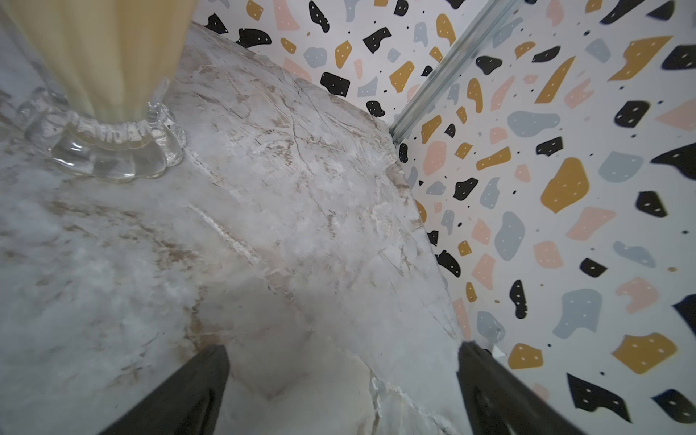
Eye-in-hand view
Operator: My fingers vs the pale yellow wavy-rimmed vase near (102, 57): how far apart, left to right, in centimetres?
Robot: 11.8 left
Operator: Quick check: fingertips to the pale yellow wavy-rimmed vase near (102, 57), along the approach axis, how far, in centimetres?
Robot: 7.4
